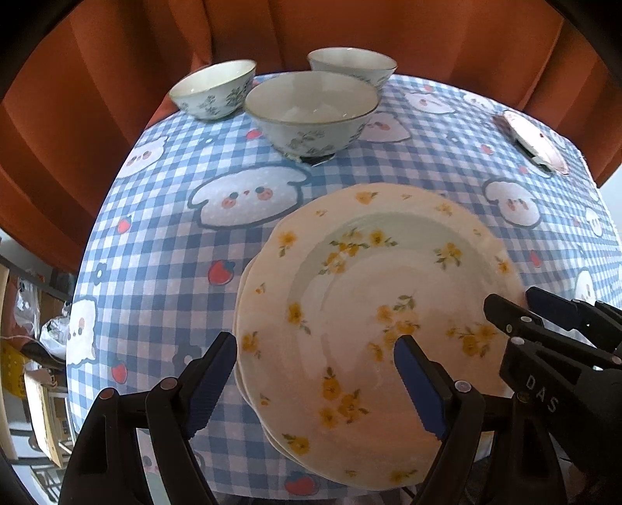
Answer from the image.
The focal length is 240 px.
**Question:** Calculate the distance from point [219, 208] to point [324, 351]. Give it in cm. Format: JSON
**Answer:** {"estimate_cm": 16.3}

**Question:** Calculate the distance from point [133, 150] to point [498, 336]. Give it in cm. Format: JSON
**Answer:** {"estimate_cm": 51.2}

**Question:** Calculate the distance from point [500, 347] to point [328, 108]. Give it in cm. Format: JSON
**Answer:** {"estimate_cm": 27.3}

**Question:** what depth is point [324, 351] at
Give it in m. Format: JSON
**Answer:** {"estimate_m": 0.144}

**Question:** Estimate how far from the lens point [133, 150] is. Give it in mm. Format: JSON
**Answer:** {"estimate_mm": 269}

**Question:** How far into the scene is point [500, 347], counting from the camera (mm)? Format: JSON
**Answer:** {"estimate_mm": 127}

